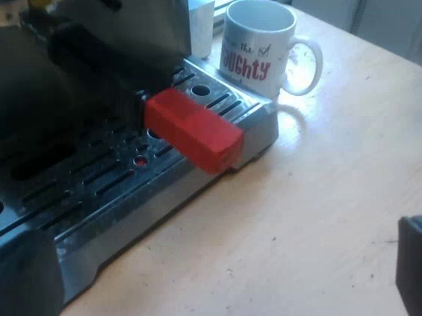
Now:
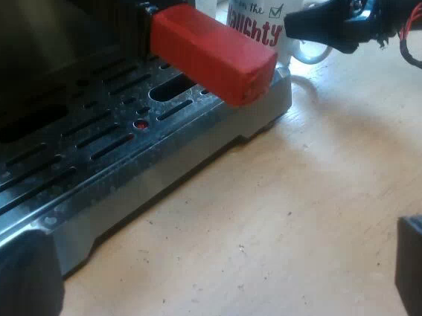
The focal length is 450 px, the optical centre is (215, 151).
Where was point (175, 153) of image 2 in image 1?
[170, 187]
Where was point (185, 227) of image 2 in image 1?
[179, 252]
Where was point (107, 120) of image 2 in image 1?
[110, 158]
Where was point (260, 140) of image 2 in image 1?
[249, 169]
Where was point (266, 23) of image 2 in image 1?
[256, 61]
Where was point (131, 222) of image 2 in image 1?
[131, 248]
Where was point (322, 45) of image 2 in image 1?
[309, 77]
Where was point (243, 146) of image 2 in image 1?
[234, 176]
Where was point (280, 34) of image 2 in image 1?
[269, 70]
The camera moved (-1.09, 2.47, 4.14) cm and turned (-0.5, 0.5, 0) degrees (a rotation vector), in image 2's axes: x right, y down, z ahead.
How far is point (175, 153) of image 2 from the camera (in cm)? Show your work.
Same point in image 1: (170, 187)
Lens distortion: small
With the camera's turn undone = (170, 187) rotated by (0.5, -0.5, 0) degrees = (166, 183)
Parallax in y = 183 - 153 = 30 px
Pixels from centre = 183 - 151 = 32 px
Depth = (focal length × move down - pixels from centre × move ahead) / parallax = (450 × 2.47 - 32 × 4.14) / 30 = (1111.5 - 132.48) / 30 = 979.02 / 30 = 32.6 cm
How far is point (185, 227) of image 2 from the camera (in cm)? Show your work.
Same point in image 1: (179, 252)
Lens distortion: small
With the camera's turn undone = (179, 252) rotated by (0.5, -0.5, 0) degrees = (175, 248)
Parallax in y = 248 - 227 = 21 px
Pixels from centre = 248 - 151 = 97 px
Depth = (focal length × move down - pixels from centre × move ahead) / parallax = (450 × 2.47 - 97 × 4.14) / 21 = (1111.5 - 401.58) / 21 = 709.92 / 21 = 33.8 cm
